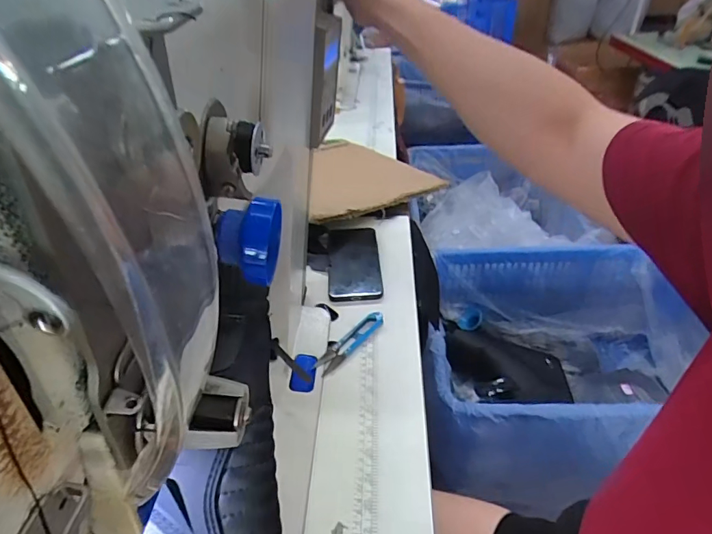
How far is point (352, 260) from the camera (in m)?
0.69
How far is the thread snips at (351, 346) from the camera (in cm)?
56.5
